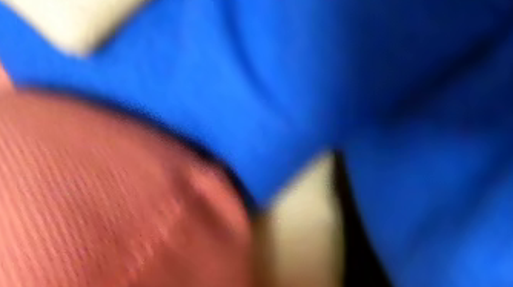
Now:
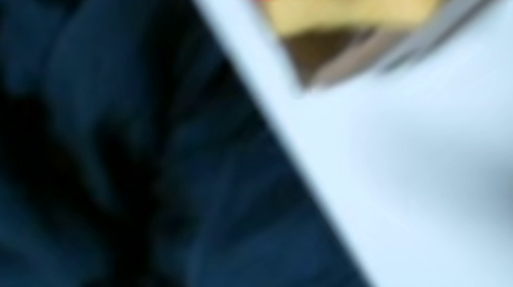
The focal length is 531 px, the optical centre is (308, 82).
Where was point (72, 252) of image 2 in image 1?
out of view
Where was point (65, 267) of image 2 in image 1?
out of view
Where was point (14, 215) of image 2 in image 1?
out of view
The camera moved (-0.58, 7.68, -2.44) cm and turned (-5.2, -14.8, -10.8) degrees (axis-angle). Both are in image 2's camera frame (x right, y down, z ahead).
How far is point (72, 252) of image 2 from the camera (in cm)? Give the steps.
Match in image 1: out of view, so can't triangulate
Estimated depth ≈ 49.6 cm
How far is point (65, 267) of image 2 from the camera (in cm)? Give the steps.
Match in image 1: out of view, so can't triangulate
Estimated depth ≈ 49.8 cm
